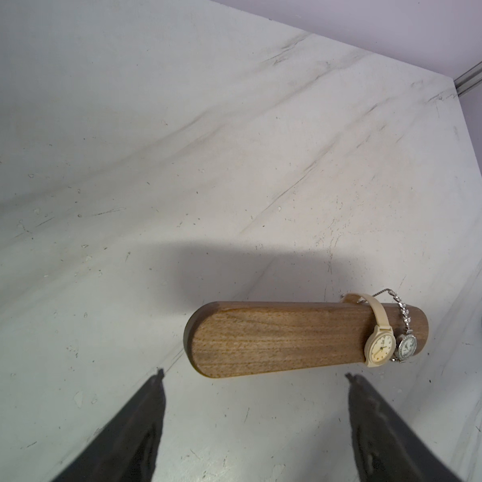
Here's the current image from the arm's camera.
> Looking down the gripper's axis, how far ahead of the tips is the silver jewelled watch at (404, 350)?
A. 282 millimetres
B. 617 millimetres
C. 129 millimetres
C.
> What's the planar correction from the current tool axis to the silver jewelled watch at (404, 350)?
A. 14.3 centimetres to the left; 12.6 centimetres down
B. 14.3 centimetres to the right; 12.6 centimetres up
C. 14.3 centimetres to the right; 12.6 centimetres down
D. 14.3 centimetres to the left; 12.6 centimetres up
C.
